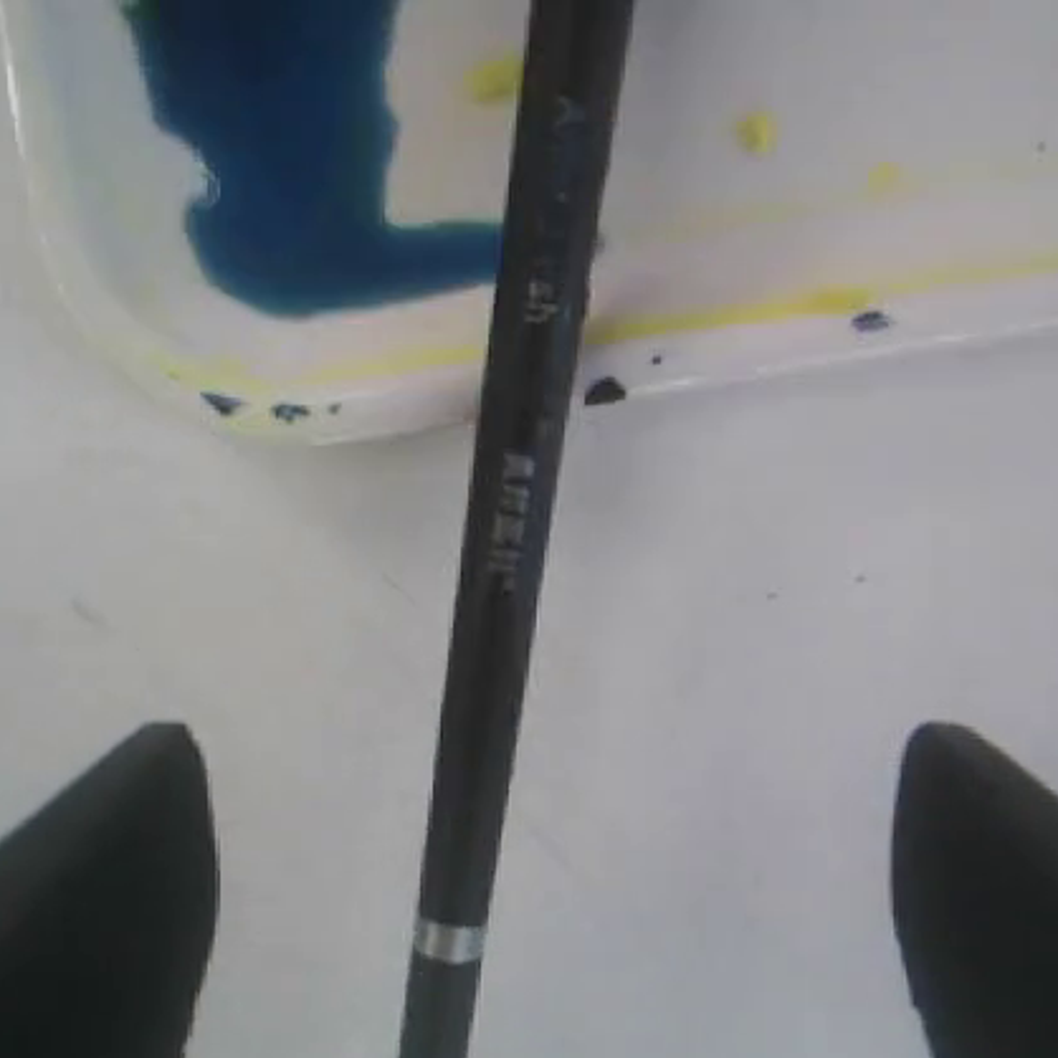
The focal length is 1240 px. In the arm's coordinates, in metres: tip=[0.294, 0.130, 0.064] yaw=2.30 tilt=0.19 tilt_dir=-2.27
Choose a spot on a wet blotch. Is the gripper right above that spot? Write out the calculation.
Wet blotch: pixel (608, 391)
Where the gripper would land: (542, 698)
Gap right in the picture ≈ 0.009 m
Gap up in the picture ≈ 0.044 m
Picture right, in the arm's axes = (cos(yaw), sin(yaw)) = (cos(2.30), sin(2.30)) = (-0.666, 0.746)
Picture up, in the arm's axes = (-sin(yaw), cos(yaw)) = (-0.746, -0.666)
Move = gap right × picture right + gap up × picture up = 0.009 × (-0.666, 0.746) + 0.044 × (-0.746, -0.666) = (-0.039, -0.023) m
Target = tip + move = (0.294, 0.130) + (-0.039, -0.023) = (0.255, 0.107) m
Length of the move = √((-0.039)² + (-0.023)²) = 0.045 m
Lined up (within 0.02 m)? 0.045 ≥ 0.02, so no
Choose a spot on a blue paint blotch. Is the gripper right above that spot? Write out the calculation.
Blue paint blotch: pixel (272, 87)
Where the gripper would land: (542, 698)
Gap right in the picture ≈ -0.038 m
Gap up in the picture ≈ 0.084 m
Picture right, in the arm's axes = (cos(yaw), sin(yaw)) = (cos(2.30), sin(2.30)) = (-0.666, 0.746)
Picture up, in the arm's axes = (-sin(yaw), cos(yaw)) = (-0.746, -0.666)
Move = gap right × picture right + gap up × picture up = -0.038 × (-0.666, 0.746) + 0.084 × (-0.746, -0.666) = (-0.037, -0.084) m
Target = tip + move = (0.294, 0.130) + (-0.037, -0.084) = (0.257, 0.046) m
Length of the move = √((-0.037)² + (-0.084)²) = 0.092 m
Lined up (within 0.02 m)? 0.092 ≥ 0.02, so no
